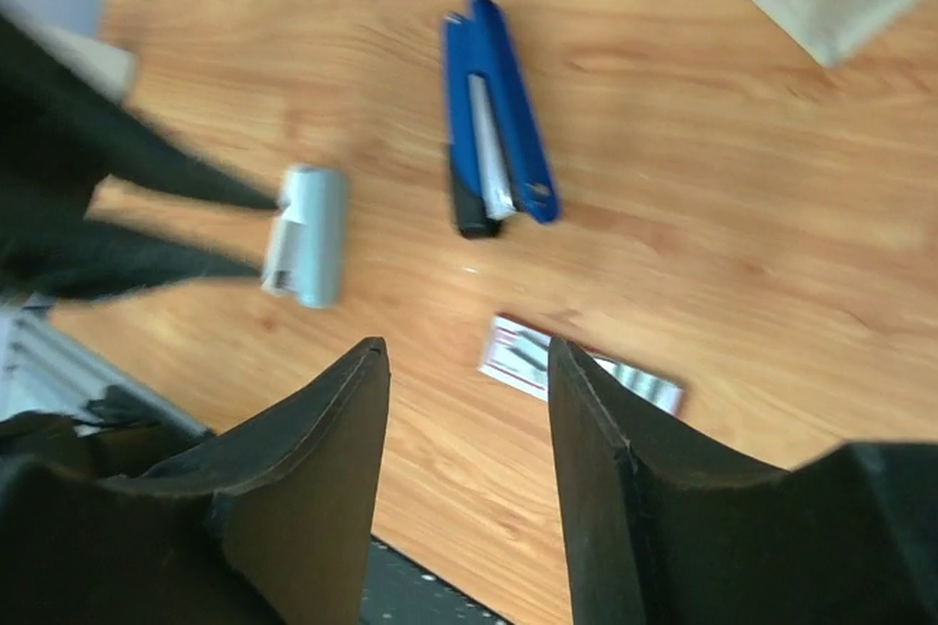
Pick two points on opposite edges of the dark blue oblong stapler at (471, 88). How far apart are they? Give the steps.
Actual size: about 13.7 cm
Opposite edges: (450, 14), (508, 215)
Apparent size = sqrt((508 - 450)^2 + (215 - 14)^2) = 209 px
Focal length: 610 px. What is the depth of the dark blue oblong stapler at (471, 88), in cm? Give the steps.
Depth = focal length * actual size / apparent size = 610 * 13.7 / 209 = 40.0 cm
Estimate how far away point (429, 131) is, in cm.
43.2
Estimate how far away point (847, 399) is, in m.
0.304
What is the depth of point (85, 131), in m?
0.201
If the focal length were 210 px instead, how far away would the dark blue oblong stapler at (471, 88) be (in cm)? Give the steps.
Depth = focal length * actual size / apparent size = 210 * 13.7 / 209 = 13.8 cm
